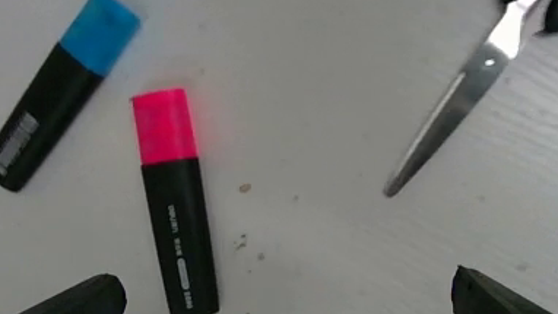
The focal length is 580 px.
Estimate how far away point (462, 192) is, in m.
0.256
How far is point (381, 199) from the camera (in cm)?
26.1
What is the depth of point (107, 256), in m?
0.280
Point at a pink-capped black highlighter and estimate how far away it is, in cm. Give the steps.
Pixel: (173, 177)
Opposite edges: (150, 208), (203, 200)
Apparent size = √((203 - 150)² + (208 - 200)²) = 54 px
Physical size ≈ 2.5 cm
Depth = focal length · physical size / apparent size = 580 · 2.5 / 54 = 26.9 cm
